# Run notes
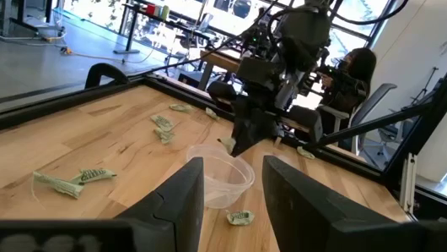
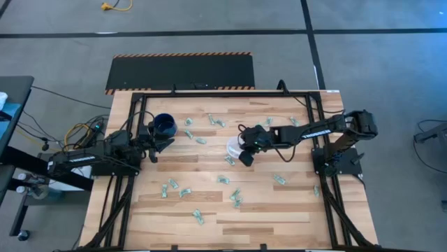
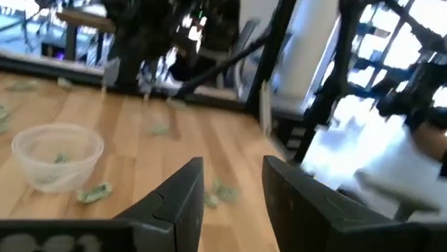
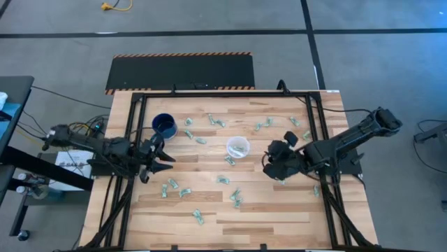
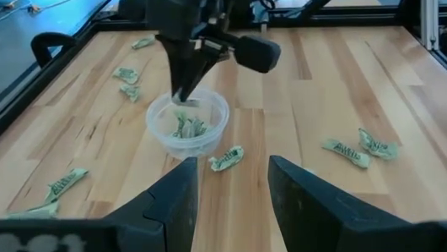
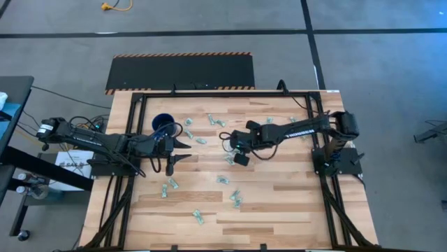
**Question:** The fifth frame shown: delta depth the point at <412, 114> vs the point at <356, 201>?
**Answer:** 1.1 ft.

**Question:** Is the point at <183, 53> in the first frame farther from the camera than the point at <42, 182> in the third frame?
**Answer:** Yes.

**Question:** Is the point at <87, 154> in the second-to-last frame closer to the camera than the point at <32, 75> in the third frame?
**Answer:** Yes.

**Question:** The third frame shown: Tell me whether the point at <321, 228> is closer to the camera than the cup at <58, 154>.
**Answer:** Yes.

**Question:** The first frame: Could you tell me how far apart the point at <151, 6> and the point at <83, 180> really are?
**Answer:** 13.8 ft.

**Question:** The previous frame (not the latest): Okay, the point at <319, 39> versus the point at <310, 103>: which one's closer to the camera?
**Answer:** The point at <310, 103>.

